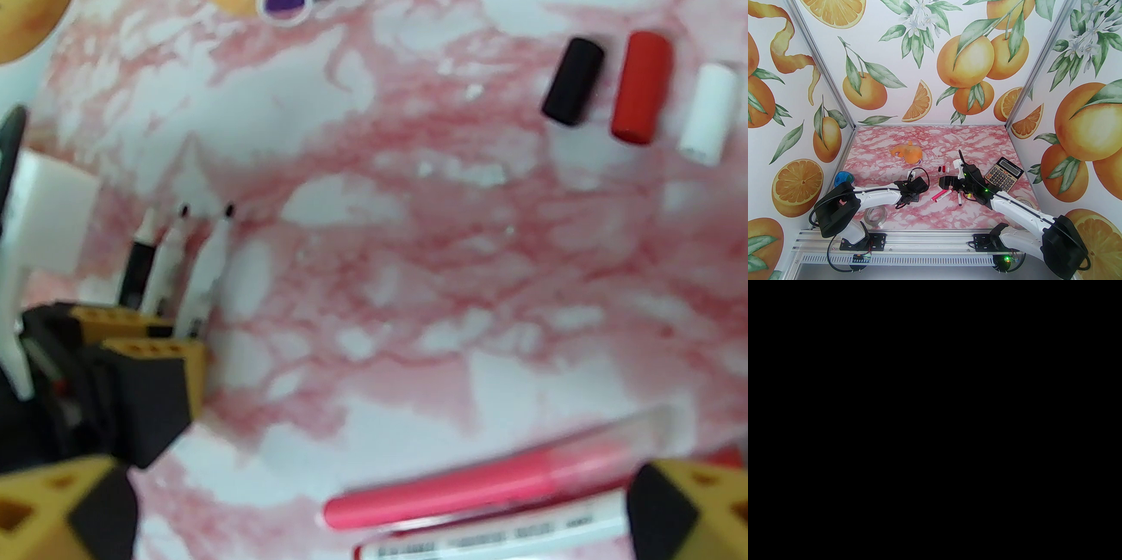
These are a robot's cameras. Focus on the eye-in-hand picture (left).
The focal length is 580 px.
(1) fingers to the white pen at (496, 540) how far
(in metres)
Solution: ~0.096 metres
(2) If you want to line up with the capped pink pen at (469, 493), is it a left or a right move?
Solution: Right
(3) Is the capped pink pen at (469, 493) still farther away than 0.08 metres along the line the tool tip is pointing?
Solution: No
